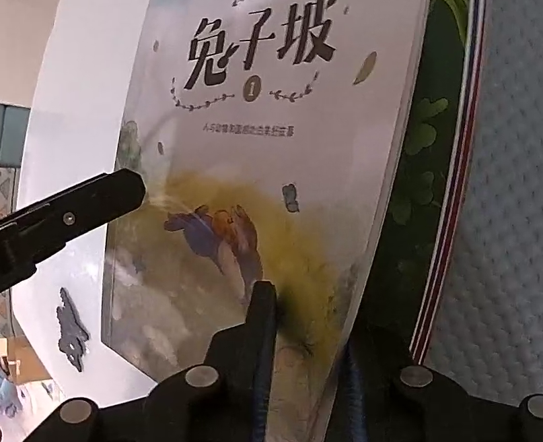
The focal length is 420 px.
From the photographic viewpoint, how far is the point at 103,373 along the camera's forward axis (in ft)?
1.061

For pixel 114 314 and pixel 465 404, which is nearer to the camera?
pixel 465 404

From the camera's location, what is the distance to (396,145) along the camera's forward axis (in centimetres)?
10.1

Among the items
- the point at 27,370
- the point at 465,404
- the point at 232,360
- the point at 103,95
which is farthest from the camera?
the point at 27,370

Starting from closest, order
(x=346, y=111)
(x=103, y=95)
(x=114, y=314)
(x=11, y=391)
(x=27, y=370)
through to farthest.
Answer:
(x=346, y=111) → (x=114, y=314) → (x=103, y=95) → (x=27, y=370) → (x=11, y=391)

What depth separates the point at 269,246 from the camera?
4.93 inches

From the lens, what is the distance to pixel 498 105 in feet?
0.396

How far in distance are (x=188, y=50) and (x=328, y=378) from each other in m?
0.140

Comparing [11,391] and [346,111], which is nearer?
[346,111]

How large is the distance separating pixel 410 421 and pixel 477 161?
92 mm

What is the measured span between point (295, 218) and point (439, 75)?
0.058 metres

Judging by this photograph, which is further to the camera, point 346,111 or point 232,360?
point 346,111

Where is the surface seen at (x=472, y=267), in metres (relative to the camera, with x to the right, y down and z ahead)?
(0.067, 0.016, 0.128)

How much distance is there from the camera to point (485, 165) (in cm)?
12.5

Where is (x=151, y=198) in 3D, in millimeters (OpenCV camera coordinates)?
(-51, -9, 172)

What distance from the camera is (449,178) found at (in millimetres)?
103

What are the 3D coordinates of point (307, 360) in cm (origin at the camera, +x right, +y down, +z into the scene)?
(1.0, 3.9, 11.1)

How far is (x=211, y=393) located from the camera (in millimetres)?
75

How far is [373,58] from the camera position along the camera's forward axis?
106 mm

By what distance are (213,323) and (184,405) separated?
0.246 ft

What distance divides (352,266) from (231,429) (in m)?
0.053

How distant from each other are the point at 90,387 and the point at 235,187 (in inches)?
12.25

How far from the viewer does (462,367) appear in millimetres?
128
